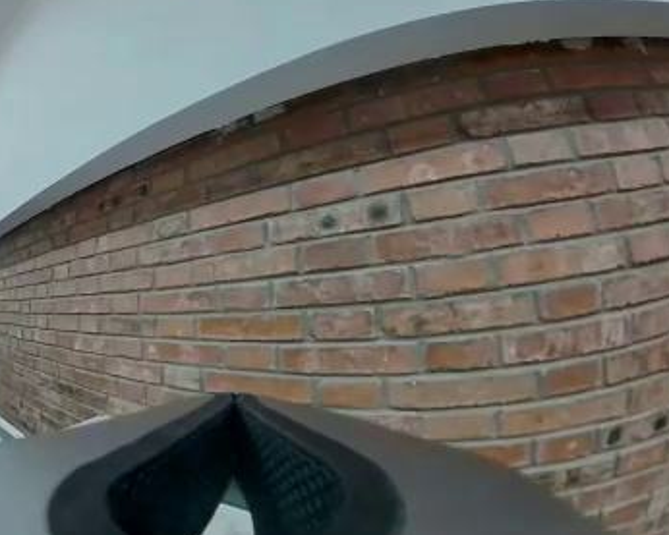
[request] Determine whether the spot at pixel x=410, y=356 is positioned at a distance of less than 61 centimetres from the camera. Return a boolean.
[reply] true
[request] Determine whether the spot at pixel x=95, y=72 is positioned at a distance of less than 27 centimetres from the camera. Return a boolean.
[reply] false
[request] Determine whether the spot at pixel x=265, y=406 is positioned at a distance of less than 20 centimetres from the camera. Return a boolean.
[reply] true
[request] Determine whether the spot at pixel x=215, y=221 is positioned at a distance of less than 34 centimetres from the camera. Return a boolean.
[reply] false
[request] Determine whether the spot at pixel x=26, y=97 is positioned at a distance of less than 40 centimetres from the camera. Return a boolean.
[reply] false
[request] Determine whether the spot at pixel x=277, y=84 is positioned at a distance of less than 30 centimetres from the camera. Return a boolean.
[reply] false
